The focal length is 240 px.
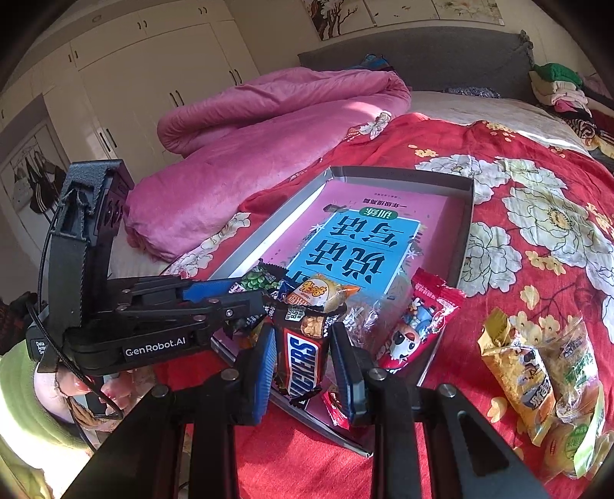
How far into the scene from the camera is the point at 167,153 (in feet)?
5.724

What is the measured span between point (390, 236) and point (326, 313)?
0.155 meters

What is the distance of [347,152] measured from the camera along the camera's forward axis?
0.436m

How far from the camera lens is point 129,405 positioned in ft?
0.389

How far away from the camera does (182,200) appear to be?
355 mm

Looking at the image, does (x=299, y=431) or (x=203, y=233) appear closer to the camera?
(x=299, y=431)

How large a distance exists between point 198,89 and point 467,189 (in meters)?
2.621

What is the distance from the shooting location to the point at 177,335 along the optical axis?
104 mm

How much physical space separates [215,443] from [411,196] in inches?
12.41

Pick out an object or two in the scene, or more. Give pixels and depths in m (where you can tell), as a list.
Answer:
- red cartoon-printed packet [418,326]: 0.123 m
- yellow packet [517,379]
- red floral bedspread [537,200]

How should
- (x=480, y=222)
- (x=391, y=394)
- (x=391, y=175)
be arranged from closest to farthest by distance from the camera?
1. (x=391, y=394)
2. (x=480, y=222)
3. (x=391, y=175)

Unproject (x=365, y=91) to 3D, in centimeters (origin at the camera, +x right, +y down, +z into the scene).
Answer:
(22.5, -65.2, 66.8)

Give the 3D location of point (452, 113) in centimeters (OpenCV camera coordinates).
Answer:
(55.3, -57.8, 60.6)

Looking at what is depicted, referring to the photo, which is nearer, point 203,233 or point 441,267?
point 441,267

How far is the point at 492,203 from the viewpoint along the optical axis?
0.221 m

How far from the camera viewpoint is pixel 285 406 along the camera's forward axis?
5.22 inches

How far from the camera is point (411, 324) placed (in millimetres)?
125

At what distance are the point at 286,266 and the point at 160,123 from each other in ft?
2.649
